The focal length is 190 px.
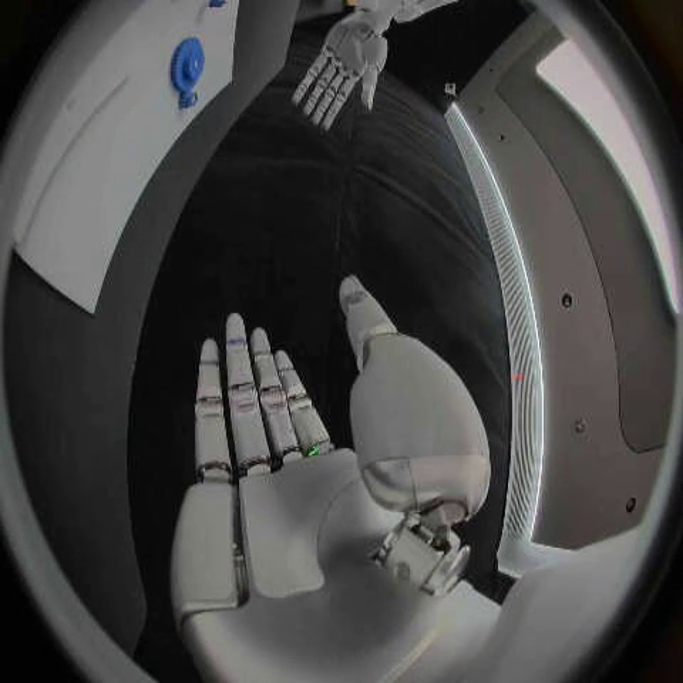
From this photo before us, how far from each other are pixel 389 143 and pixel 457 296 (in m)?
0.945

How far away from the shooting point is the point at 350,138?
2.839 ft

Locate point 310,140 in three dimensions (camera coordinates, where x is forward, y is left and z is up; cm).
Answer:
(74.9, 12.5, 80.1)

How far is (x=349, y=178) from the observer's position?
0.793 m

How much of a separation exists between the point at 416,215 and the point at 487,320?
0.649 meters

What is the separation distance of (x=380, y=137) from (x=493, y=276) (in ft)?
3.618

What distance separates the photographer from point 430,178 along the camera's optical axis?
1117 mm

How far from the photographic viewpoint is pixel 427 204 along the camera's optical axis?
100.5cm

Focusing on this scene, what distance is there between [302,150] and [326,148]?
137 millimetres

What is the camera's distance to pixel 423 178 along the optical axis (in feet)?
3.510

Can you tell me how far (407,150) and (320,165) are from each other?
838mm

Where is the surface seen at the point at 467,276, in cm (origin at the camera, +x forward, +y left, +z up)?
(97.0, -79.0, 30.8)

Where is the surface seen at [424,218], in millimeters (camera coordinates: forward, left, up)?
(946, -509, 562)

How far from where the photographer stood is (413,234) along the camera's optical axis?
0.865 m

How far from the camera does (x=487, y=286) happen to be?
41.24 inches

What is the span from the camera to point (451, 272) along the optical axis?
91.6 centimetres

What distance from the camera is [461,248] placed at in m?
1.014

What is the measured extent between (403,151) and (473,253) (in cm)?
75.1
